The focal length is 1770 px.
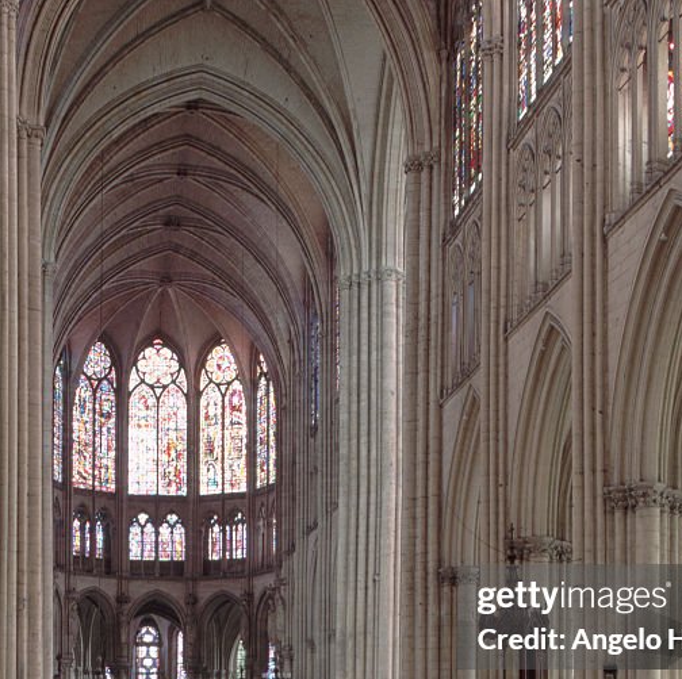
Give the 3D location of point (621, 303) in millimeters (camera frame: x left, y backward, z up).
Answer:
(-4852, -30659, 617)

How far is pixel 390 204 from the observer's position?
5737 centimetres

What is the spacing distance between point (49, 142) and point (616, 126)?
27834 mm

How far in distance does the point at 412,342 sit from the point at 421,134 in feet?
18.7

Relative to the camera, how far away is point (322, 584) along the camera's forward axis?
68456 millimetres

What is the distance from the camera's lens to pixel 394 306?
58196mm

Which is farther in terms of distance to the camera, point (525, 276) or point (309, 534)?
point (309, 534)

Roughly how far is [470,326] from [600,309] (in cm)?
1332

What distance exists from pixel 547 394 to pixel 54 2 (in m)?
18.0

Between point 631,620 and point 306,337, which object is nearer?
point 631,620

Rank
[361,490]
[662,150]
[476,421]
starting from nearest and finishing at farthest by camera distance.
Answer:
[662,150] → [476,421] → [361,490]

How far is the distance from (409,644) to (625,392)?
1746cm

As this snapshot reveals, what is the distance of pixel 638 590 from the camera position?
101 ft

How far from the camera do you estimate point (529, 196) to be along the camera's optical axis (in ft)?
124

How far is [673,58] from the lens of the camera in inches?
1136

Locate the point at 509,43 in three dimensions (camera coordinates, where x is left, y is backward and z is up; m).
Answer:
(-3.76, -39.76, 6.60)

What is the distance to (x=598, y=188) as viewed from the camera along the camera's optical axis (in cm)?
3196

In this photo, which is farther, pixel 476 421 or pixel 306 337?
pixel 306 337

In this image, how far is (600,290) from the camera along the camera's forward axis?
31.6 m

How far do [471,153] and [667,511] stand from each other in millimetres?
16347

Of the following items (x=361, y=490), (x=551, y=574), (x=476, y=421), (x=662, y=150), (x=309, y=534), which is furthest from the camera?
(x=309, y=534)

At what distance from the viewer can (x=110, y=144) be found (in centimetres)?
6246

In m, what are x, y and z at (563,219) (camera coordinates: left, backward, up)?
(-4.41, -35.19, 2.37)
